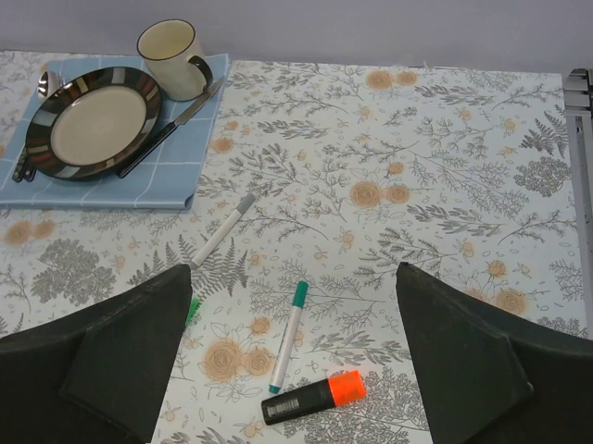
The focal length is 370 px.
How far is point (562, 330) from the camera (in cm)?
37.0
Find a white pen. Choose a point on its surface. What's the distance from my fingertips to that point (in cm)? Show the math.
Where the fingertips would meet: at (293, 272), depth: about 14.9 cm
White pen: at (244, 205), depth: about 48.1 cm
Forward = object depth - fingertip depth = 48.1 - 14.9 = 33.2 cm
Right of the fingertips: about -6.8 cm
Down from the fingertips: about -4.6 cm
Distance = sqrt(forward^2 + right^2 + down^2) = sqrt(33.2^2 + (-6.8)^2 + (-4.6)^2) = 34.2 cm
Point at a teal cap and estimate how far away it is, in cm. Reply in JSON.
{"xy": [301, 289], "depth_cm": 42.1}
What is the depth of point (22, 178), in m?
0.560
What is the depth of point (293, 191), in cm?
48.7
